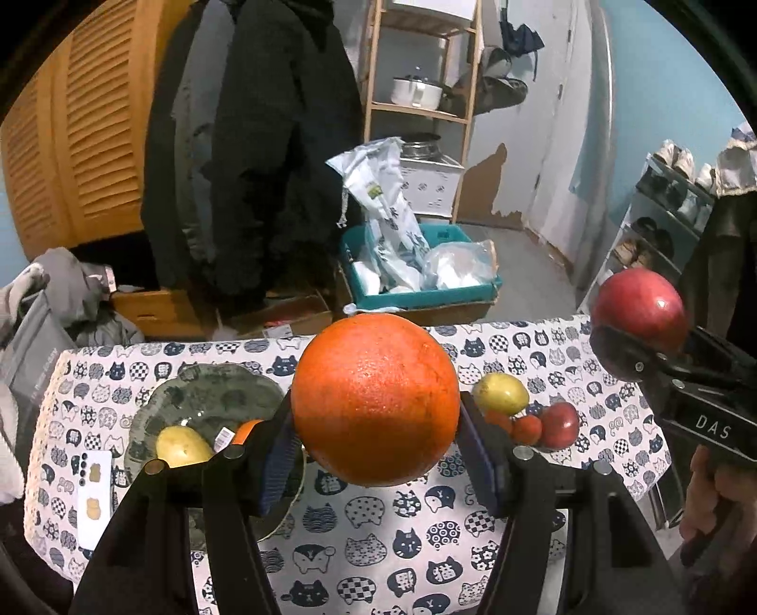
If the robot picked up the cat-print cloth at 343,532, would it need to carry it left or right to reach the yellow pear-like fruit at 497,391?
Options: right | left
right
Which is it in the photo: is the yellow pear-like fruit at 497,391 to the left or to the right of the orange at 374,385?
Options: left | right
right
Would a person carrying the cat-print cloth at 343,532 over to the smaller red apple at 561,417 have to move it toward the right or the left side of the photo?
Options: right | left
right
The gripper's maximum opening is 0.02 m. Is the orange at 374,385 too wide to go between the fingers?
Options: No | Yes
Yes
